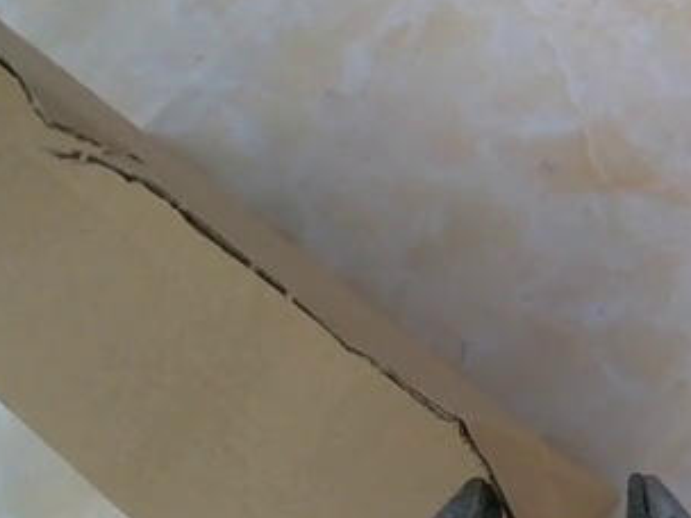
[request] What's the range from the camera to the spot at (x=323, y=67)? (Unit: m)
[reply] 0.447 m from the camera.
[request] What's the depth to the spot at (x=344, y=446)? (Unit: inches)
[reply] 7.7 in.
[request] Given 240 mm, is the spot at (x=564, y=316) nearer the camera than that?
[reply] No
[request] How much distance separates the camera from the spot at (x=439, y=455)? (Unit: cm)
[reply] Depth: 18.6 cm.
